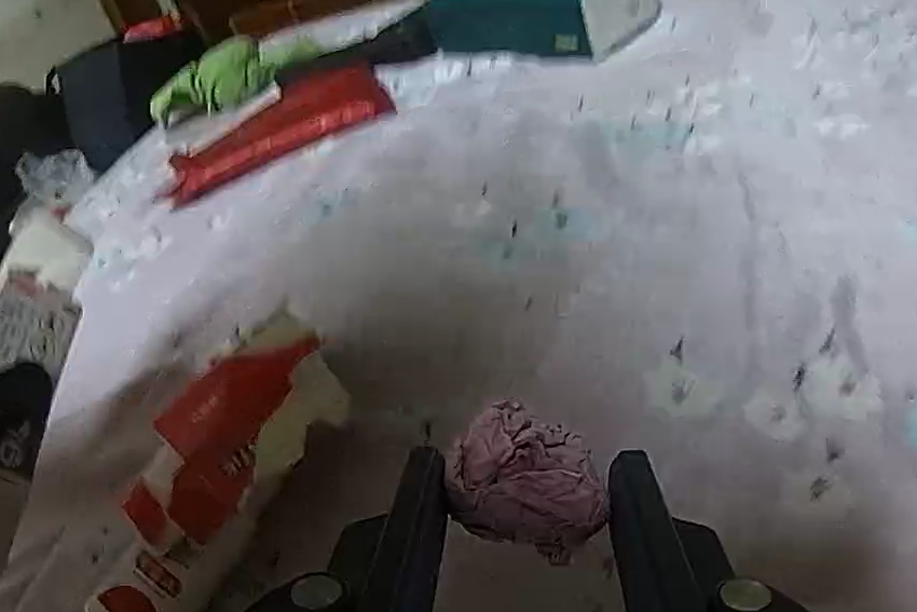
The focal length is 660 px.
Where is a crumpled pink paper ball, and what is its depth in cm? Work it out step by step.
Pixel: (530, 497)
Edge pixels: (495, 541), (559, 426)
Size in pixels = sqrt((559 - 495)^2 + (541 - 426)^2) = 132 px
Actual size: about 2.4 cm
Depth = focal length * actual size / size in pixels = 660 * 2.4 / 132 = 12.0 cm
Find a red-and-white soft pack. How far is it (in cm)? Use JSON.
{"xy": [233, 459], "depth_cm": 17.3}
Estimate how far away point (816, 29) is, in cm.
36.3
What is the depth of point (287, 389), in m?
0.190
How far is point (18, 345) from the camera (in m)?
0.181
